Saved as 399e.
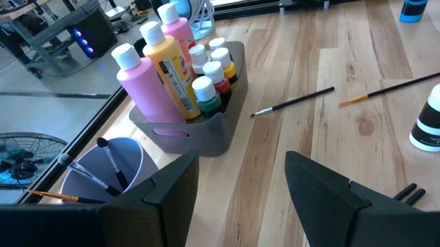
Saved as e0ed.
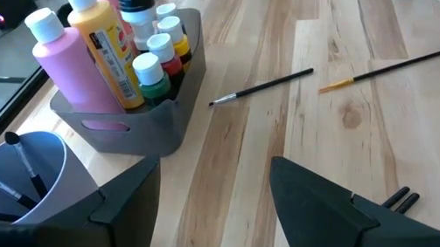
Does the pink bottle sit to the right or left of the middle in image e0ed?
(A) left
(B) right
(A) left
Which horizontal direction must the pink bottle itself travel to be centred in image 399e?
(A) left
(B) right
(B) right
